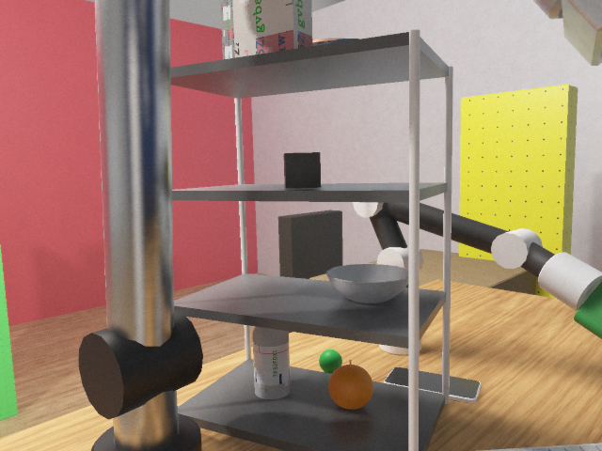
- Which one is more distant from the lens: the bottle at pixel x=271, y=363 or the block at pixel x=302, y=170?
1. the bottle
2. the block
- 1.
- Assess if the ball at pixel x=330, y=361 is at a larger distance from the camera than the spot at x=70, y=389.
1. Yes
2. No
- 2.
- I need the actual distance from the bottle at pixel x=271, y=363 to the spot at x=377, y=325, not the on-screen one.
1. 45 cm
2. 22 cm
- 2.
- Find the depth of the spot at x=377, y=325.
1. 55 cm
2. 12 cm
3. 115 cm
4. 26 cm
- 1.
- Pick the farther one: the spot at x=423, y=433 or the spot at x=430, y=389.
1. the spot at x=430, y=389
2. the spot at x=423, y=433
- 1.
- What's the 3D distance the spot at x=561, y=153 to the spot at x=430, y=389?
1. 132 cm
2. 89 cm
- 1.
